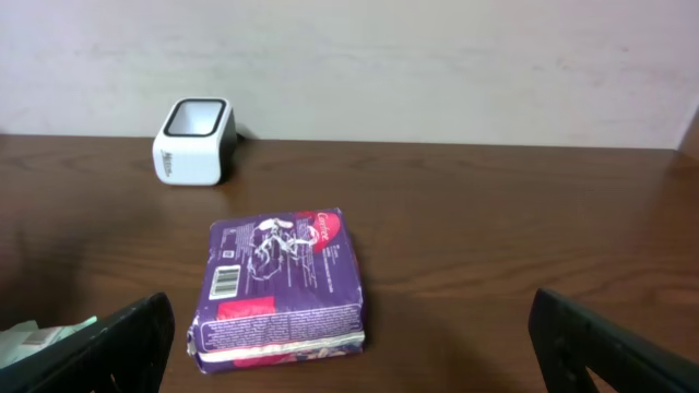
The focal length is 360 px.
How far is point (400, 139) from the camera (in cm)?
59.5
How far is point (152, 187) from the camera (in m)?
0.47
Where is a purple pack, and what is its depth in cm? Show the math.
Pixel: (283, 285)
Edges: (198, 299), (360, 277)
Size in the image = √((360 − 198)² + (299 − 277)²) = 163 px
Actual size ≈ 10.8 cm
Depth = focal length × actual size ÷ size in the image = 360 × 10.8 ÷ 163 = 23.9 cm
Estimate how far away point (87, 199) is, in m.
0.45
